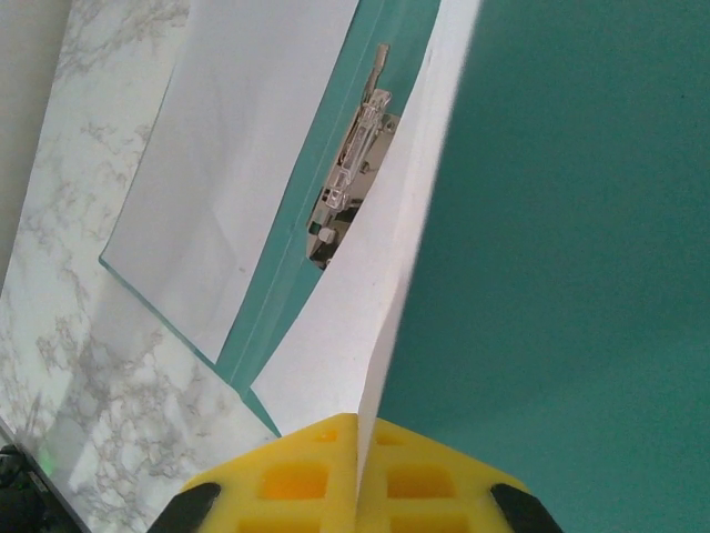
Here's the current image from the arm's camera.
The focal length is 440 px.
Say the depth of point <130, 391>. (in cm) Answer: 38.0 cm
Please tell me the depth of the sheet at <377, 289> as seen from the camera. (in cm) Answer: 23.6 cm
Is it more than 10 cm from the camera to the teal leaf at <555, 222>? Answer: yes
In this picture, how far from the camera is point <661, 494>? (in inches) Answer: 6.3 in
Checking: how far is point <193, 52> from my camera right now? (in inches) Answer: 15.8 in
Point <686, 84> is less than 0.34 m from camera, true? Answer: yes
